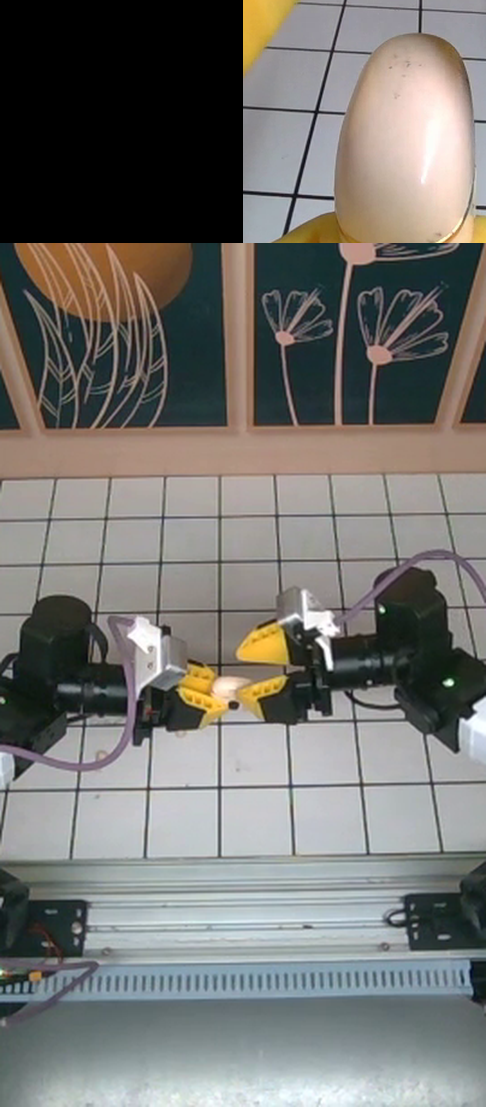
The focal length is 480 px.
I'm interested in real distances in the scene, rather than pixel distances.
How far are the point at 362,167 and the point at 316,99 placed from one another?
0.42m

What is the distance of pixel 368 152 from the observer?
70 millimetres

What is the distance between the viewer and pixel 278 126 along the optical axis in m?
0.46

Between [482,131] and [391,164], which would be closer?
[391,164]

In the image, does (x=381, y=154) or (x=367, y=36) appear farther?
(x=367, y=36)

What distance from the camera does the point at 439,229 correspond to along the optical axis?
7.0 centimetres

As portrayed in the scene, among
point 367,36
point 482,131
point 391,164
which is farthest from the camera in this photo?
point 367,36

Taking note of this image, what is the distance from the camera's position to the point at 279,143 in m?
0.45

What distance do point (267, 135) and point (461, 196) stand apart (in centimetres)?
39.7

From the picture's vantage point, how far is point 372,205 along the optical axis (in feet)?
0.23

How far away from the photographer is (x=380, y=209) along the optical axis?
0.227ft

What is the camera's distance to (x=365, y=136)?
0.07 meters

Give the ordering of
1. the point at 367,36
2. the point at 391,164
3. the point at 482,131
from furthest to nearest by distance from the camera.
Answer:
the point at 367,36
the point at 482,131
the point at 391,164

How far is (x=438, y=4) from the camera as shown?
617 mm

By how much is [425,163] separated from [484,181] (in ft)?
1.18

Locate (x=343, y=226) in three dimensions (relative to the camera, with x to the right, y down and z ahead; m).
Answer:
(-0.003, 0.016, 0.074)

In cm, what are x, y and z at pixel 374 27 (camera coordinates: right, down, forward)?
(1.3, -11.7, 58.1)

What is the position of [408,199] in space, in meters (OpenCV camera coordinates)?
(0.006, 0.011, 0.068)

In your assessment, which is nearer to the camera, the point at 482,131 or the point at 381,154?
the point at 381,154

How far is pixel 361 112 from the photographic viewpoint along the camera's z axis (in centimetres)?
7.5

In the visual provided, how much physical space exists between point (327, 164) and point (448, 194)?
1.194ft
